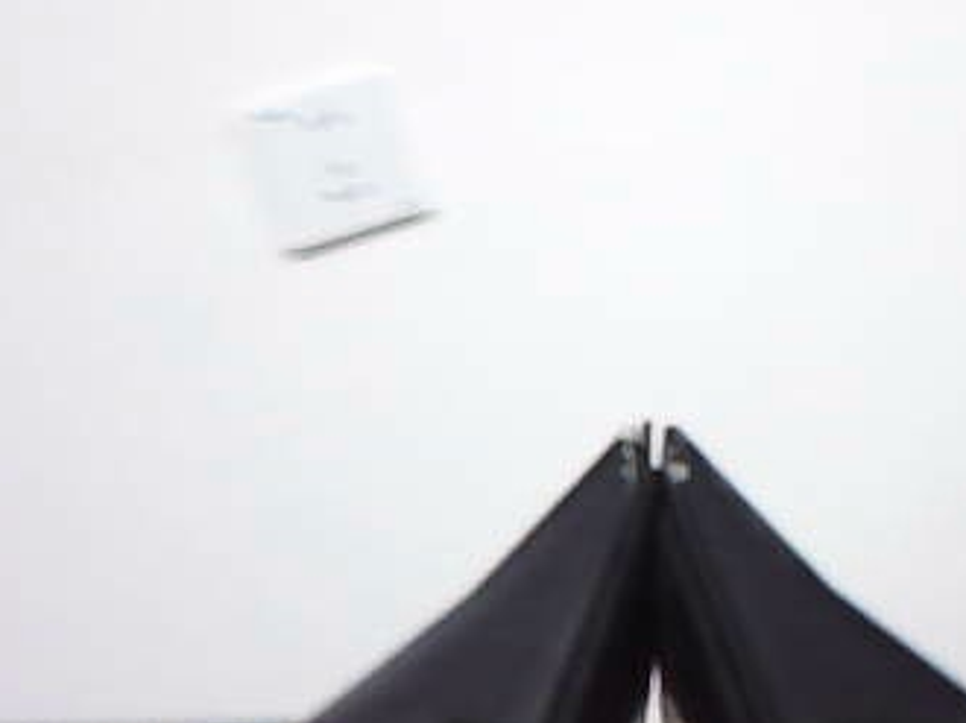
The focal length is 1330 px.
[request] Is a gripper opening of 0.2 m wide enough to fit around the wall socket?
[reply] yes
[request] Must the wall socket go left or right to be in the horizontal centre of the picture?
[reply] right
